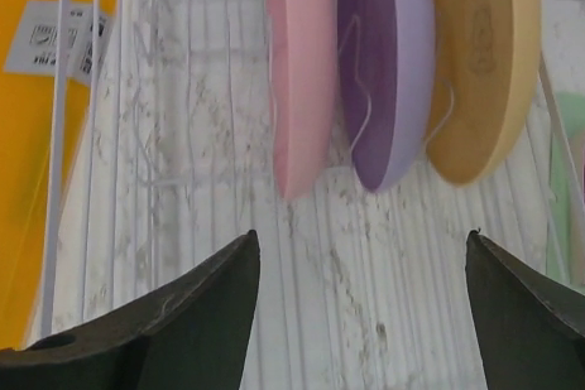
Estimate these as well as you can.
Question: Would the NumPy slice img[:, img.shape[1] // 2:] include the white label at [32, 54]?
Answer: no

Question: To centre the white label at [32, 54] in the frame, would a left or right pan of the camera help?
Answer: left

